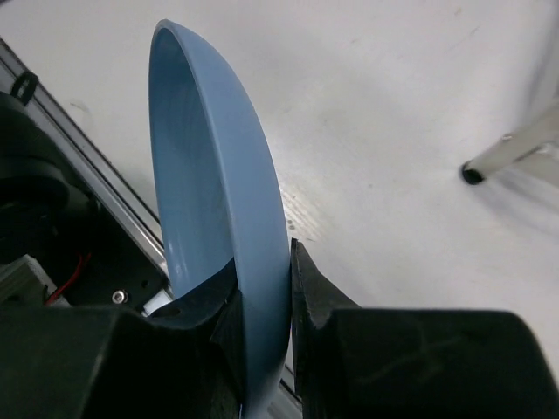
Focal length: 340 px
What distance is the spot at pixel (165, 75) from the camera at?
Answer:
20.1 cm.
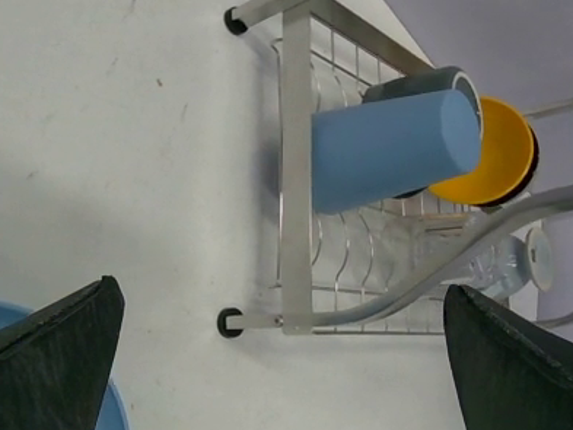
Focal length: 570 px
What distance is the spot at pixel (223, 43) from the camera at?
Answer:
48.8 cm.
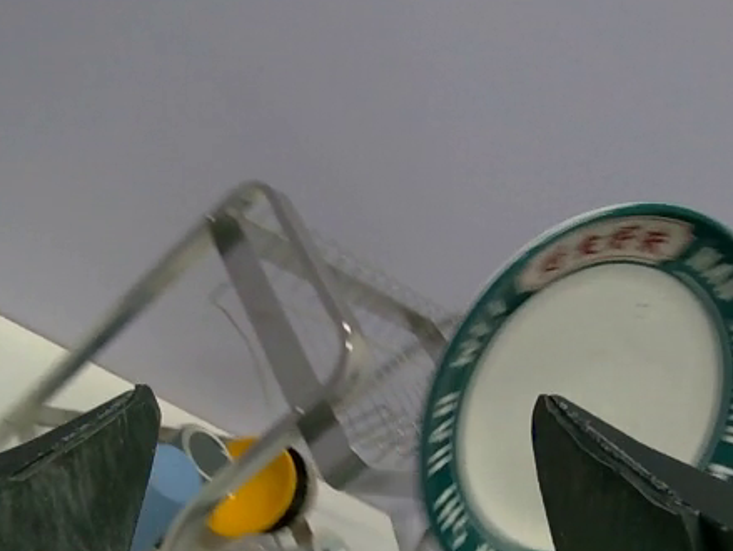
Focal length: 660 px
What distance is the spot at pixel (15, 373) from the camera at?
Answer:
73.7 cm.
